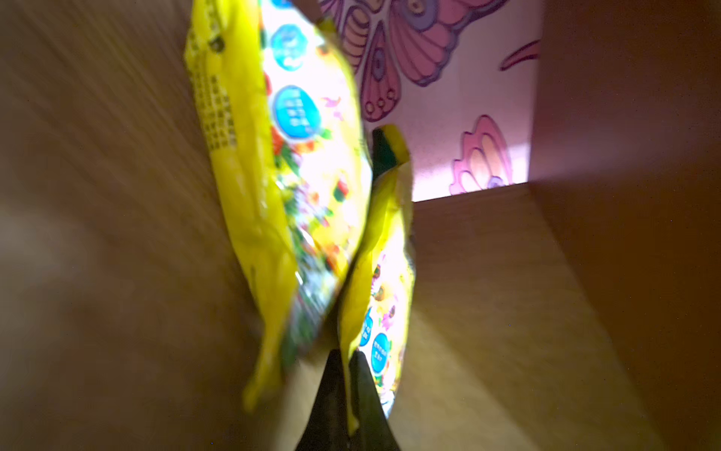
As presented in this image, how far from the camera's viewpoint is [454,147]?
269 millimetres

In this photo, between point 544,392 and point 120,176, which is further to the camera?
point 544,392

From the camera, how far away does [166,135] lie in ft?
0.218

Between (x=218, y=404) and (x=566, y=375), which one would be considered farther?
(x=566, y=375)

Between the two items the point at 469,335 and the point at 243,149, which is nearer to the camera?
the point at 243,149

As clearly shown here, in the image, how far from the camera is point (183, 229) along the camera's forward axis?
68 millimetres

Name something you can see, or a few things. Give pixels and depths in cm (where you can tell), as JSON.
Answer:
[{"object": "fertilizer bag", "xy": [384, 274]}, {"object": "larger yellow bag", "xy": [281, 176], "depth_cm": 6.8}]

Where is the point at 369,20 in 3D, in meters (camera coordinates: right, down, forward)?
(0.017, -0.164, 0.220)

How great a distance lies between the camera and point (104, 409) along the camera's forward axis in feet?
0.160

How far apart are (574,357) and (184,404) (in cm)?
18.7

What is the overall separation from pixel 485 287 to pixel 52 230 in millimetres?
213

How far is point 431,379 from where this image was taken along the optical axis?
0.531 ft

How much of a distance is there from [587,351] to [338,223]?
0.162 metres

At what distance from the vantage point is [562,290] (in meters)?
0.164

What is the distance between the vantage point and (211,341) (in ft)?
0.234

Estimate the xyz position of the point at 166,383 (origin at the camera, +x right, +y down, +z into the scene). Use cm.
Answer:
(-4.3, 3.6, 5.9)

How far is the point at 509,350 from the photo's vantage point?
0.510 feet

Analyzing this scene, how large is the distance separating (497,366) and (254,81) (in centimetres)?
18.5
